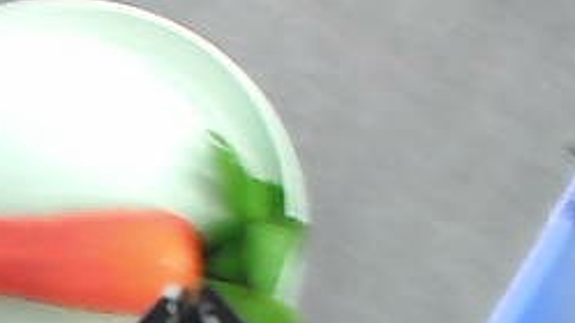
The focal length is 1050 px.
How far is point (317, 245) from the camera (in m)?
0.428
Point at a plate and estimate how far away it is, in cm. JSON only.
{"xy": [38, 104], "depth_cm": 45.8}
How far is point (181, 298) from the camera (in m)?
0.135
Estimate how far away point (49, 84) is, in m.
0.461
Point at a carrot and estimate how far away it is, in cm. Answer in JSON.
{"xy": [109, 261], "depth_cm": 40.2}
